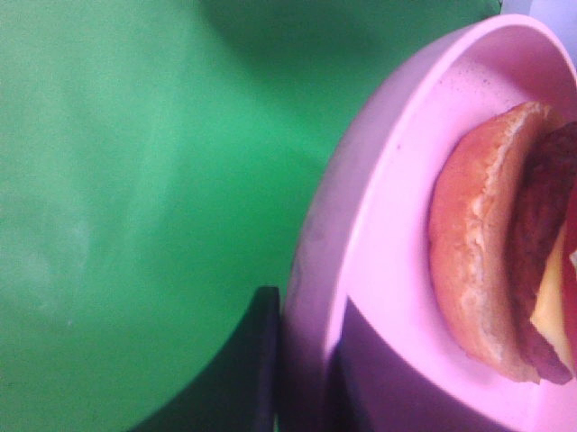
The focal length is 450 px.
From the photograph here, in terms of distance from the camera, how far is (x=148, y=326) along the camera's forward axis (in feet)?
0.758

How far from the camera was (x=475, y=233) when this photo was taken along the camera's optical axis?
0.140 m

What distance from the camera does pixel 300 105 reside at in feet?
0.962

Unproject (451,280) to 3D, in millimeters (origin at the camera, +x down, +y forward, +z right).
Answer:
(26, 145, 52)

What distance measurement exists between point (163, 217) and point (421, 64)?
0.536 feet

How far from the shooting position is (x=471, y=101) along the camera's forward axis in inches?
6.11

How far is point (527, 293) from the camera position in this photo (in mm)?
141

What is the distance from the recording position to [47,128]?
0.190 meters

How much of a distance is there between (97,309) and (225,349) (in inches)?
6.01

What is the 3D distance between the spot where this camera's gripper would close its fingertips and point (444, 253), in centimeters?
5.9

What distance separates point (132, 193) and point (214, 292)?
0.249ft

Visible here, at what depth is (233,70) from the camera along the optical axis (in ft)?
0.832

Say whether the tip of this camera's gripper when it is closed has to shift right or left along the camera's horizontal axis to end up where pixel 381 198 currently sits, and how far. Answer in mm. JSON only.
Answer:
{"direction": "right", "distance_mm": 29}

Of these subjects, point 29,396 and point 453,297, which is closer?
point 453,297

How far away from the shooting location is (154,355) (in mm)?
235

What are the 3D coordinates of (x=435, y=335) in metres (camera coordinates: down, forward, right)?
(0.046, 0.154, 0.050)

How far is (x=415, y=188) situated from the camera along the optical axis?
0.151m

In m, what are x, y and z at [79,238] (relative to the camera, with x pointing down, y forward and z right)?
(0.018, 0.203, -0.094)

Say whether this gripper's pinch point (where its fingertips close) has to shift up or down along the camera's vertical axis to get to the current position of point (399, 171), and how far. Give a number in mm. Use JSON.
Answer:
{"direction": "up", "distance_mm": 40}

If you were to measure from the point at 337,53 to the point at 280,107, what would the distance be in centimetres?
6.7

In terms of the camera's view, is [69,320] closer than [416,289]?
No

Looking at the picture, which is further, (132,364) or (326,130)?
(326,130)

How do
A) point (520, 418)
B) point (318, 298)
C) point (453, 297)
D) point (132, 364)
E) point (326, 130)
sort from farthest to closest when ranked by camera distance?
1. point (326, 130)
2. point (132, 364)
3. point (520, 418)
4. point (453, 297)
5. point (318, 298)

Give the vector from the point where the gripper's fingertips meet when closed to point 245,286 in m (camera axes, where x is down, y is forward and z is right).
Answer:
(0.022, 0.154, -0.027)

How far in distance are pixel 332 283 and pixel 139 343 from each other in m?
0.175

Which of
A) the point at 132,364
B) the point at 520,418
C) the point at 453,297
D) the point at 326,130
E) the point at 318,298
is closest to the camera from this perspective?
the point at 318,298

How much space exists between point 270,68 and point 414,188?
0.503 feet
